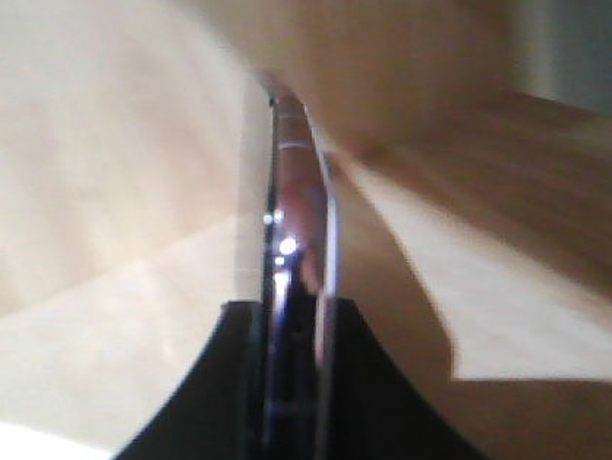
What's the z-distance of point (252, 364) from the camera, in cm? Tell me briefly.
Point (252, 364) sits 9.5 cm from the camera.
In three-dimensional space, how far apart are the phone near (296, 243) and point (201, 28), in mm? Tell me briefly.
A straight line from the phone near (296, 243) to point (201, 28) would be 194 mm long.
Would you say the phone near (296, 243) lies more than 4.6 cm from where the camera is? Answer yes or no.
Yes.
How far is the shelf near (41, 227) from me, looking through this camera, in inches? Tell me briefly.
From where the picture was taken, the shelf near (41, 227) is about 10.4 in away.
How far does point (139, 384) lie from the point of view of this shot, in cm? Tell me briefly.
The depth of point (139, 384) is 23.0 cm.
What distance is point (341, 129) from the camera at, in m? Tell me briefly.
Point (341, 129) sits 0.320 m from the camera.
